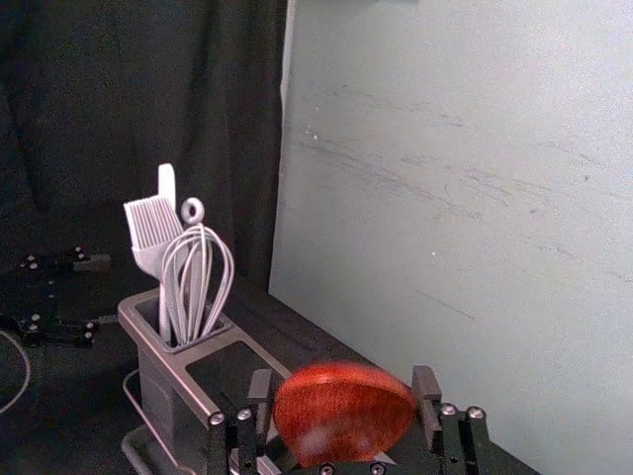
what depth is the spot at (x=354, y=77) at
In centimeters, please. 75.4 cm
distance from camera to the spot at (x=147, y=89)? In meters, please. 0.738 m
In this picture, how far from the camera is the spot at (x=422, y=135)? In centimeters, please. 69.7 cm
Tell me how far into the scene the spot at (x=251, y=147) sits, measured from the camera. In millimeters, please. 884 mm
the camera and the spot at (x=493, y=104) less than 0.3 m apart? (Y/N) N
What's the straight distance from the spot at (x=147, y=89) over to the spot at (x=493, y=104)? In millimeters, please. 618 mm
